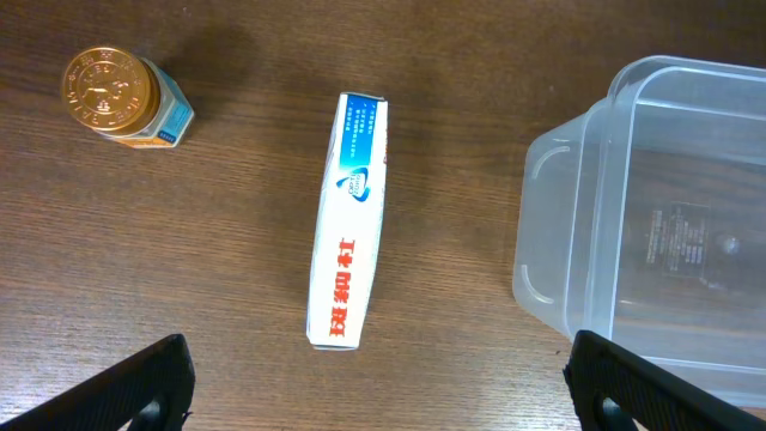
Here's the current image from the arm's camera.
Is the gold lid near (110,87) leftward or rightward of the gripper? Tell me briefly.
Relative to the gripper, the gold lid near (110,87) is on the left.
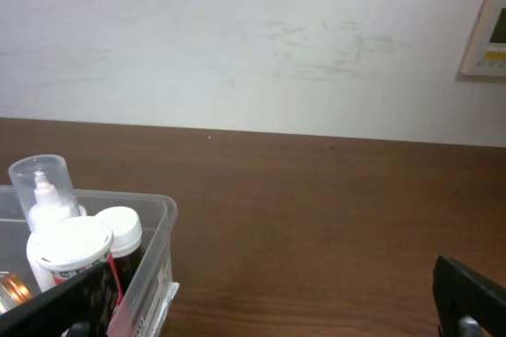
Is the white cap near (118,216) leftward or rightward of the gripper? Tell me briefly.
Relative to the gripper, the white cap near (118,216) is on the left.
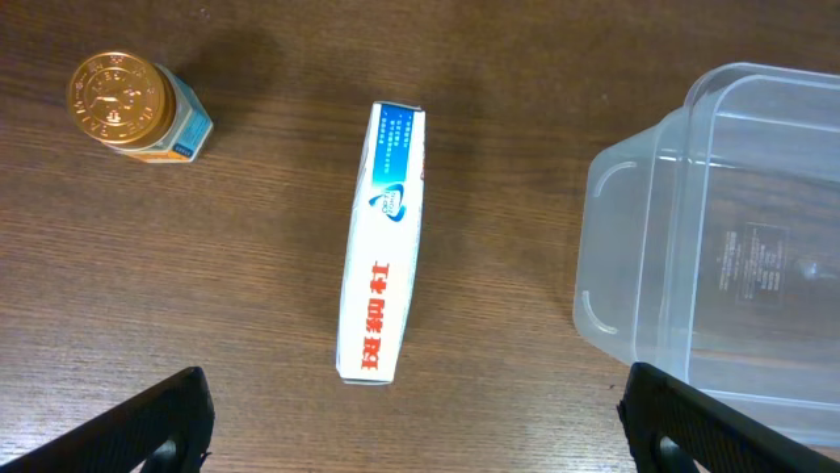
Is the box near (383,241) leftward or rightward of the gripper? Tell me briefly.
Relative to the gripper, the box near (383,241) is on the left.
